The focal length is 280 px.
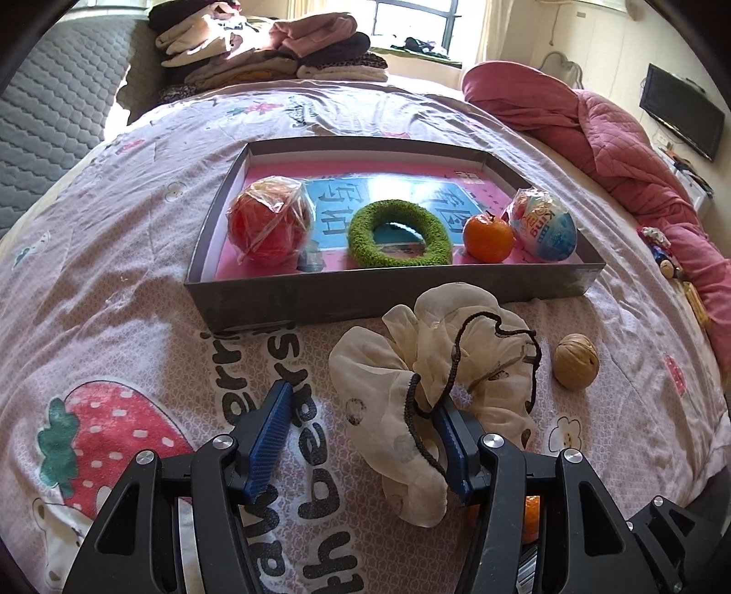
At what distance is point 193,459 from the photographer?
6.5cm

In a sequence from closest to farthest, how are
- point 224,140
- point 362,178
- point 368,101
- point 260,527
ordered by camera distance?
point 260,527, point 362,178, point 224,140, point 368,101

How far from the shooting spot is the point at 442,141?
0.385m

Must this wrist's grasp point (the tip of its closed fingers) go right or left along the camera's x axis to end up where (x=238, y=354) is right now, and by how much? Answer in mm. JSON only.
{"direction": "left", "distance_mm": 61}

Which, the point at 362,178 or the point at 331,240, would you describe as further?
the point at 362,178

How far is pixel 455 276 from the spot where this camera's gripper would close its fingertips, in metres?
0.075

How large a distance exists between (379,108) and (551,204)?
1.504 ft

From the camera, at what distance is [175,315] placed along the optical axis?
14.2 cm

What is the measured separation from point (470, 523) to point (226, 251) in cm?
21.0

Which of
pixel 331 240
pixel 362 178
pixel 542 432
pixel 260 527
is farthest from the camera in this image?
pixel 362 178

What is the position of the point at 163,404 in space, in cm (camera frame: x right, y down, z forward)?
(-9.5, 4.4, 10.6)

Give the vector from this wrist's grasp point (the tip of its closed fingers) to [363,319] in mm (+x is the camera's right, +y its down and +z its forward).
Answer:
(2, -31, 23)

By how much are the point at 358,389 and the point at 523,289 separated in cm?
13.7

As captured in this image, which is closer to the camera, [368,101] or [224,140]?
[224,140]

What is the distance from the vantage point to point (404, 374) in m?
0.090

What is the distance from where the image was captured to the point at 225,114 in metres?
0.402

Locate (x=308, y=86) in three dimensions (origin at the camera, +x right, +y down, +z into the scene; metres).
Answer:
(-0.148, -0.633, 0.588)

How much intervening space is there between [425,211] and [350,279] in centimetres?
9.0

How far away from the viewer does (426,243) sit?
17.1cm

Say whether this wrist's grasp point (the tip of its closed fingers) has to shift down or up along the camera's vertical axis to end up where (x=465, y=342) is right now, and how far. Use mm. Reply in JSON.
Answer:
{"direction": "up", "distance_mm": 24}

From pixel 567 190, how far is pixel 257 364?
0.521m

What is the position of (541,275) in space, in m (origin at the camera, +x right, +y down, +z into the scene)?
(0.118, -0.025, 0.157)

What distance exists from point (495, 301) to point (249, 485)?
11.2cm

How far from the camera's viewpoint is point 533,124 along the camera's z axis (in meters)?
0.575

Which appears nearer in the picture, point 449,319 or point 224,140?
point 449,319

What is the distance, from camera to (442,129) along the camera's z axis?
431 mm

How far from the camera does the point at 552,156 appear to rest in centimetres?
51.9
